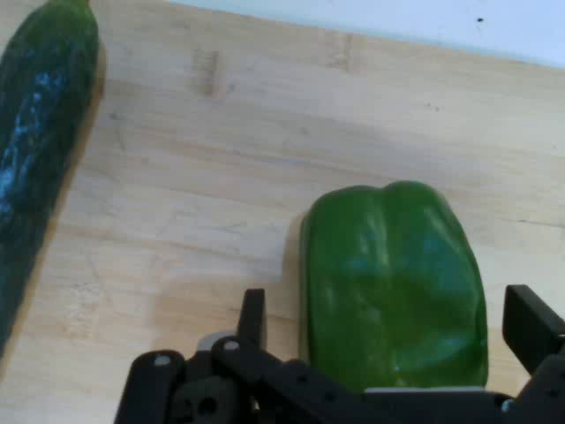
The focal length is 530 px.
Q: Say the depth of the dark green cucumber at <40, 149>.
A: around 22.1cm
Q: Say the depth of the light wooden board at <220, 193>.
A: around 25.3cm
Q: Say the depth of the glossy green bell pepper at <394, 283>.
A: around 18.8cm
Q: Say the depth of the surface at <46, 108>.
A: around 22.2cm
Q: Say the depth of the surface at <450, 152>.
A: around 26.0cm
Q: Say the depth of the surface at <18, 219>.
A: around 21.8cm
